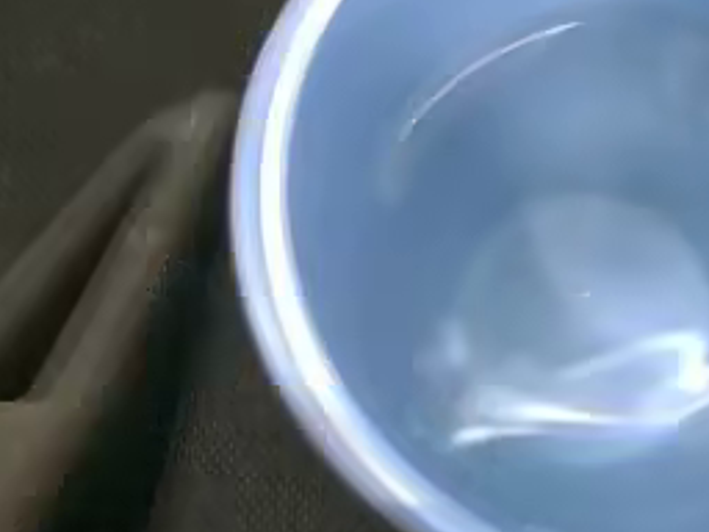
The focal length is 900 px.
From this vantage point, how far off is the light blue cup seen at (x=668, y=203) in cm? Digits only.
Answer:
11
From this vantage point, how far off is the surface at (x=34, y=117) in cm? Digits only.
Answer:
20
From this vantage point, how far off is the surface at (x=76, y=95) in cm? Digits only.
Answer:
20
From this vantage point, how far off is the surface at (x=167, y=142) in cm? Digits only.
Answer:
11
